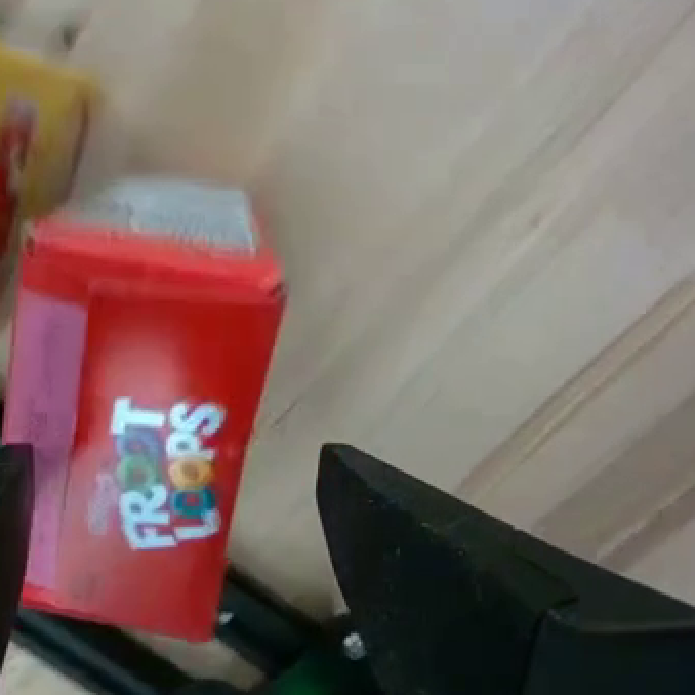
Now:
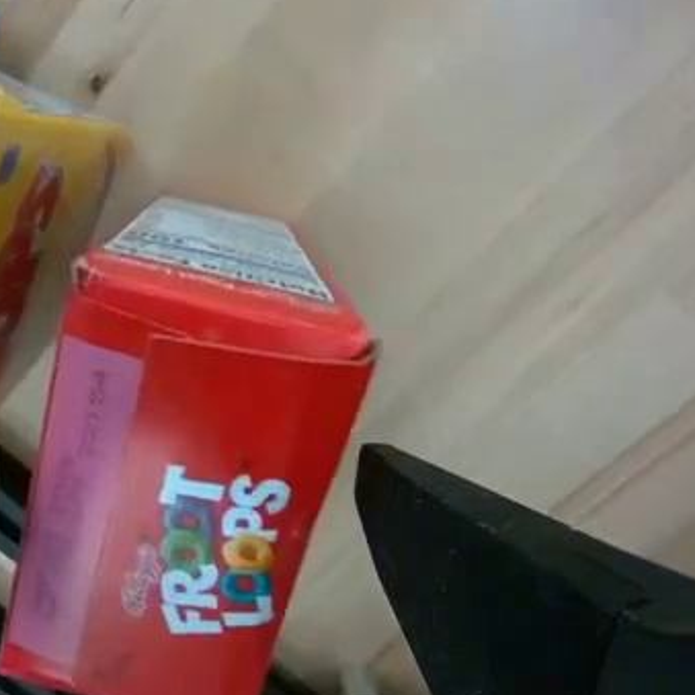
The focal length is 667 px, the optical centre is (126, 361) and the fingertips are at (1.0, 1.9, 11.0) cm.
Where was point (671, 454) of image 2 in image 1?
[629, 366]
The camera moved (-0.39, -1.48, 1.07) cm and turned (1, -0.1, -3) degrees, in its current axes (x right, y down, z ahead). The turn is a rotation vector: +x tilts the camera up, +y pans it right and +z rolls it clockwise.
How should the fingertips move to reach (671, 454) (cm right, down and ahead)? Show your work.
In image 1: (629, 366)
Lens distortion: small
Without the rotation = (629, 366) rotated by (-1, 0.1, 3) degrees = (630, 404)
Disparity in y = 404 - 454 = -50 px
Pixels from centre = 404 - 361 = 43 px
Depth = (focal length * move down - pixels from centre * move ahead) / disparity = (667 * (-1.48) - 43 * 1.07) / (-50) = (-987.16 - 46.01) / (-50) = -1033.17 / (-50) = 20.7 cm
Right of the camera ≈ 17.2 cm
Down from the camera ≈ 2.9 cm
Offset = (right, down, depth) - fingertips = (17.2, 2.9, 20.7) - (1.0, 1.9, 11.0) = (16.2, 1.0, 9.7) cm
Would the fingertips close on that exact spot? no
